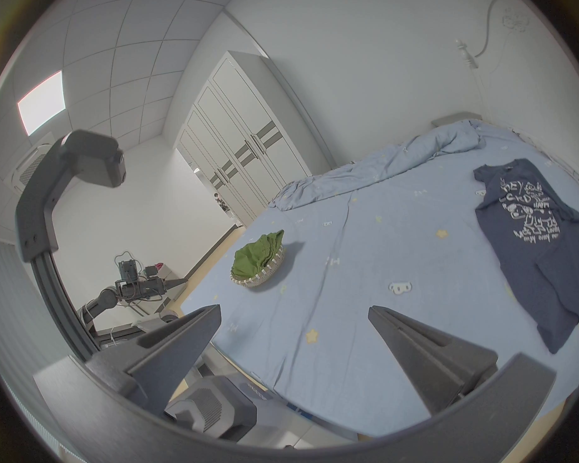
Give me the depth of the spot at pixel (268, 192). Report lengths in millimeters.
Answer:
1956 mm
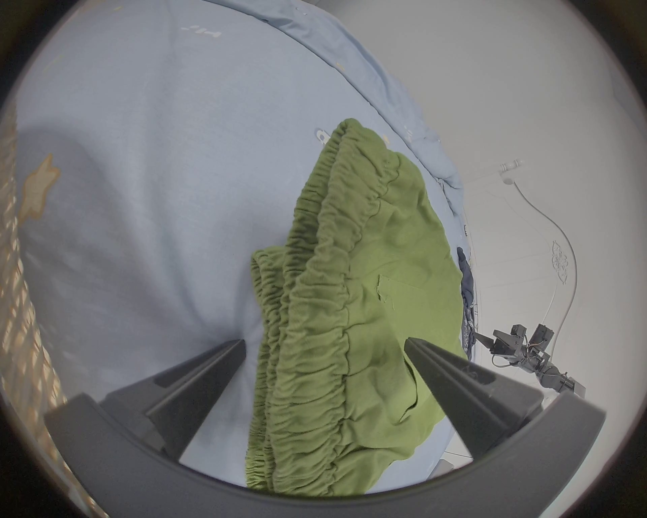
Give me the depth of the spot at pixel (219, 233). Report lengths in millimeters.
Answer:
79 mm
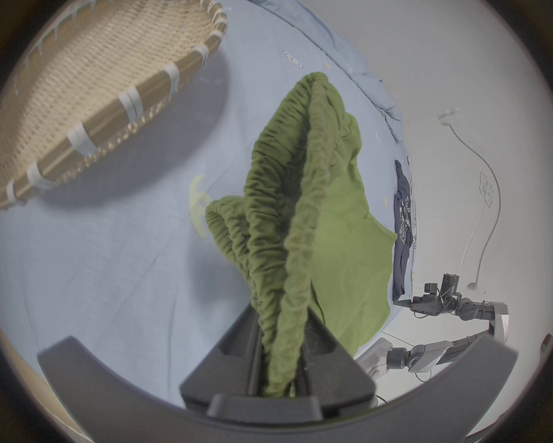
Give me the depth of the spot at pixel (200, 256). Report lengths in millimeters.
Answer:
120 mm
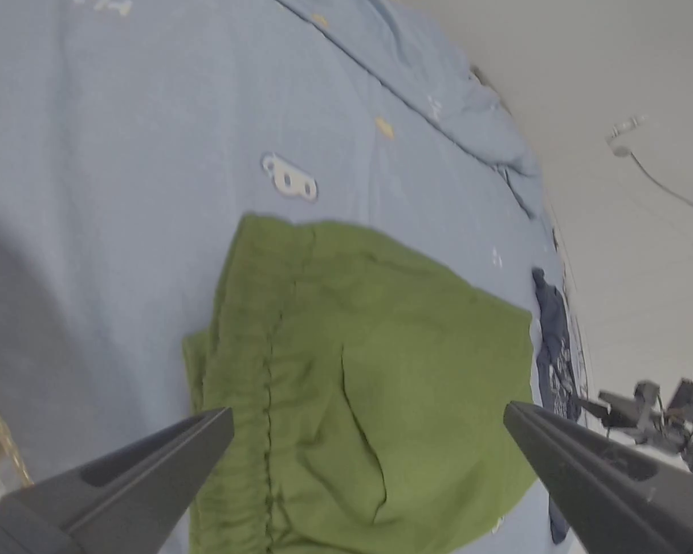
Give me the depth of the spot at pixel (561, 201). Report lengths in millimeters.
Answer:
1035 mm
